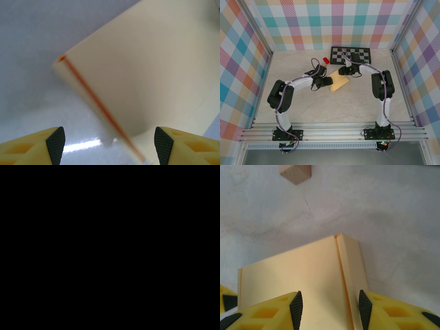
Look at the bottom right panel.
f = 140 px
Input: Can you see if the tan block located at (295, 171) is left of the fingertips? Reply YES or NO.
Output: YES
Input: Project the fingertip-to-tan block located at (295, 171) vector onto the approach axis: how long is it? Roughly is fine. Spell it out.
Output: thirteen centimetres
